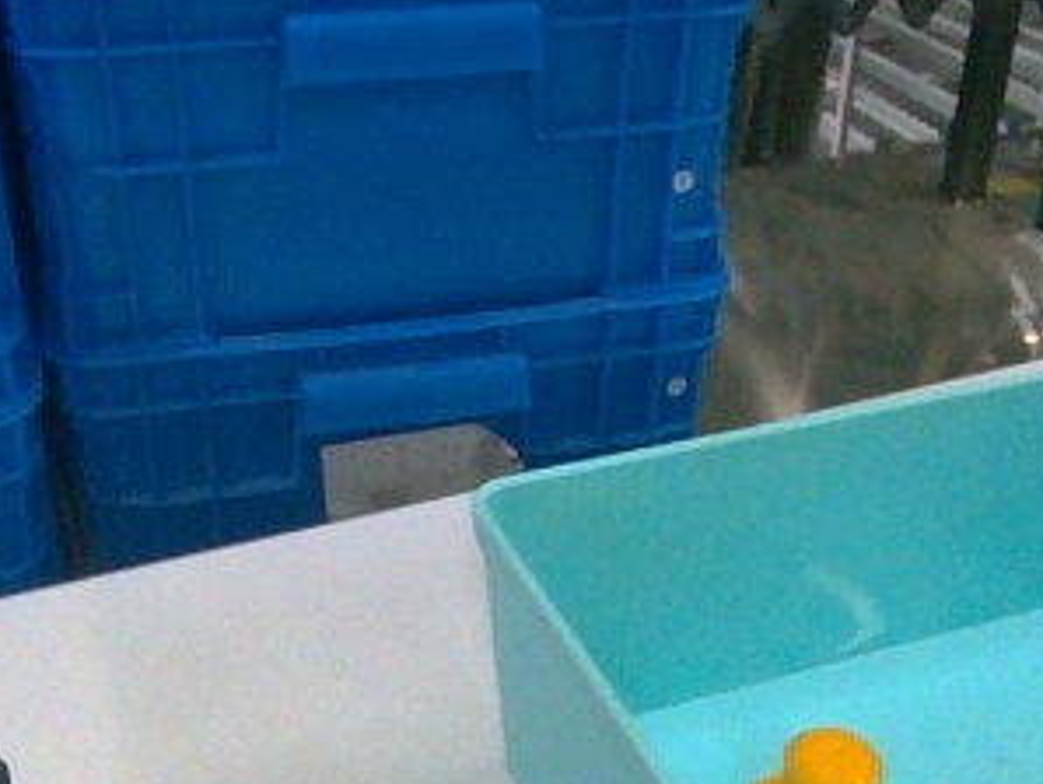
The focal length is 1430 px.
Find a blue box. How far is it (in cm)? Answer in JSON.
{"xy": [274, 145], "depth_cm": 57.1}
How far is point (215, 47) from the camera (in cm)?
54.4
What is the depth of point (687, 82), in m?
0.613
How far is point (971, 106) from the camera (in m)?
1.507
